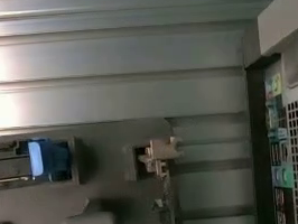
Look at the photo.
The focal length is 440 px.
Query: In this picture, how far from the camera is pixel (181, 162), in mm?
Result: roughly 374 millimetres
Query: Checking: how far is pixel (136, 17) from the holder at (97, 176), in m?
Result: roughly 0.139 metres
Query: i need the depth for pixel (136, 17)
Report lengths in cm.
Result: roughly 38.6 centimetres
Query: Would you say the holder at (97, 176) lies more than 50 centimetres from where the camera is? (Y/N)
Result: N
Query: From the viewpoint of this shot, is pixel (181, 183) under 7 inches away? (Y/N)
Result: N
